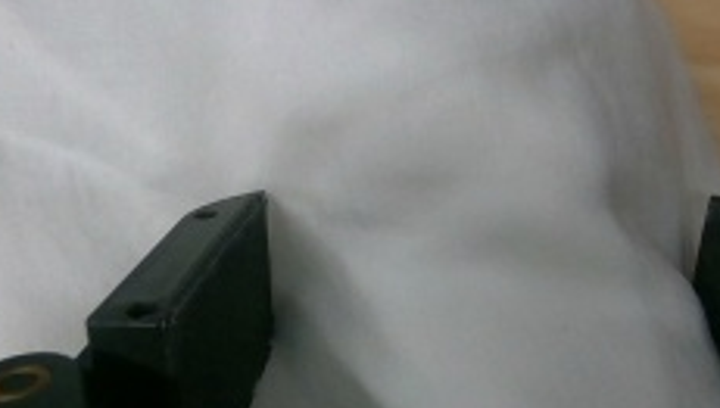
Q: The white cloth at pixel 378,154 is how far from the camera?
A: approx. 4.0 inches
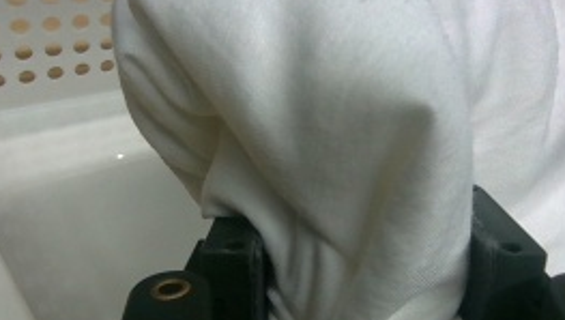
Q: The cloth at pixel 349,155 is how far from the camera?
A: approx. 3.1 inches
